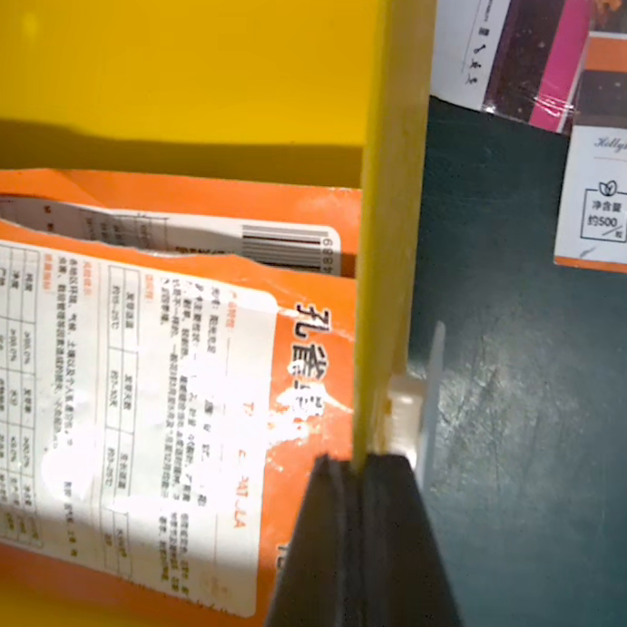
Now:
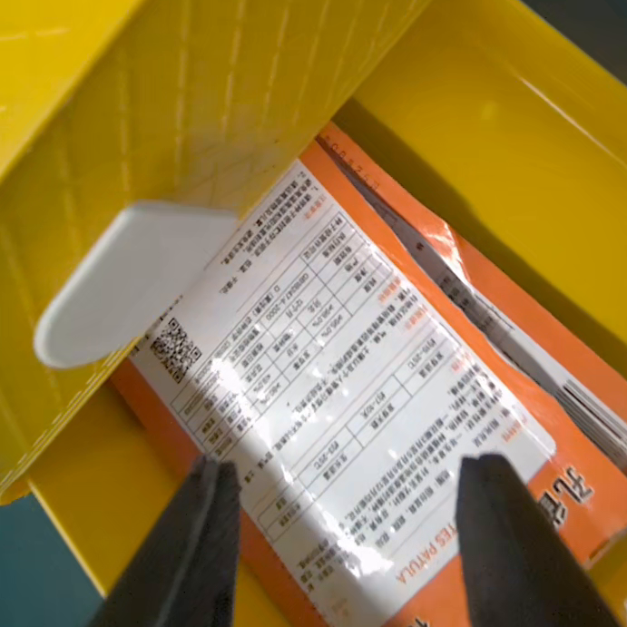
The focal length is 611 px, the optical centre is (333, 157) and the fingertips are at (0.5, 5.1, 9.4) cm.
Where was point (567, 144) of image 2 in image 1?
[119, 1]
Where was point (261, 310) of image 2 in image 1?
out of view
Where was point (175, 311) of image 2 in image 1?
out of view
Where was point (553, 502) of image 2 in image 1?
[307, 349]
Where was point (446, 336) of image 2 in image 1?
[122, 273]
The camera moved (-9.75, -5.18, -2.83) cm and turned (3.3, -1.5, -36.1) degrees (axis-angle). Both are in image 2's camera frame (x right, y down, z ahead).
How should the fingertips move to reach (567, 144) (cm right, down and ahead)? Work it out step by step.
Match in image 1: (119, 1)
Lens distortion: small
With the camera's turn undone = (119, 1) rotated by (-3.3, 1.5, 36.1) degrees = (258, -52)
Shift in x = 258 - 567 = -309 px
Pixels from centre = 258 - 333 = -75 px
Depth = (focal length * move right - pixels from centre * move ahead) / shift = (611 * (-9.75) - (-75) * (-2.83)) / (-309) = (-5957.25 - 212.25) / (-309) = -6169.5 / (-309) = 20.0 cm
Right of the camera = (x - centre x) * depth / focal length = (567 - 333) * 20.0 / 611 = 7.7 cm
Down from the camera = (y - centre y) * depth / focal length = (144 - 157) * 20.0 / 611 = -0.4 cm
From the fingertips = (right, down, depth) - fingertips = (7.7, -0.4, 20.0) - (0.5, 5.1, 9.4) = (7.2, -5.5, 10.6) cm
Between the fingers? no
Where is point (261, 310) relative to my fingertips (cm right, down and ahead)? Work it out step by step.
Match in image 1: out of view, so can't triangulate
Depth by eye ≈ 21.0 cm
Right of the camera ≈ -2.5 cm
Down from the camera ≈ 4.9 cm
From the fingertips = (right, down, depth) - fingertips = (-2.5, 4.9, 21.0) - (0.5, 5.1, 9.4) = (-3.0, -0.2, 11.6) cm
Between the fingers? no
